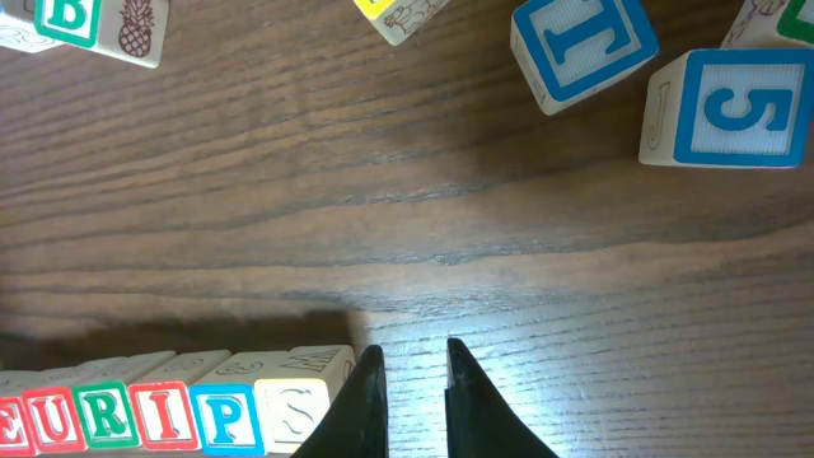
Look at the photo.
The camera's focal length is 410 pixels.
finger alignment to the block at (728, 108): 3.4 inches to the right, 2.2 inches up
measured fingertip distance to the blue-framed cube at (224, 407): 4.0 inches
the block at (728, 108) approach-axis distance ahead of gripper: 1.6 inches
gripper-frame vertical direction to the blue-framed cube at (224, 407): down
